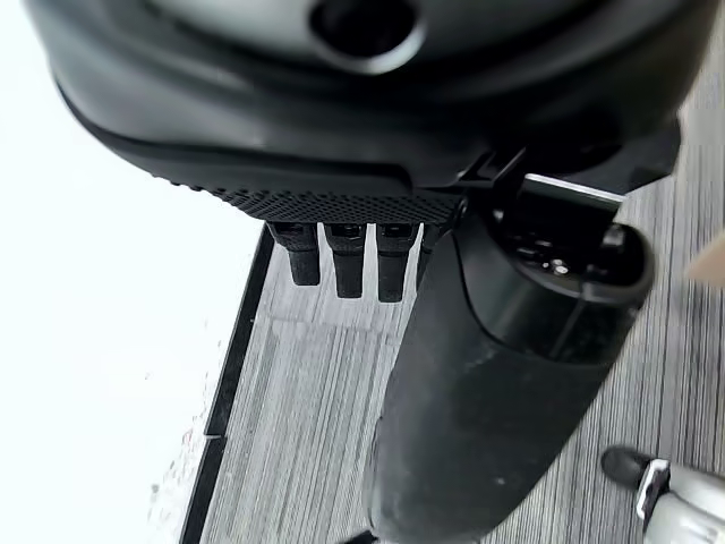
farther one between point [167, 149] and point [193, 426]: point [193, 426]
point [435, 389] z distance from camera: 6.9 cm
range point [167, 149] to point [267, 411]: 73.0 cm
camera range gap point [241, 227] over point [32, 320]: 30.6 cm
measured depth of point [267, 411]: 70.2 cm
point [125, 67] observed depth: 4.4 cm
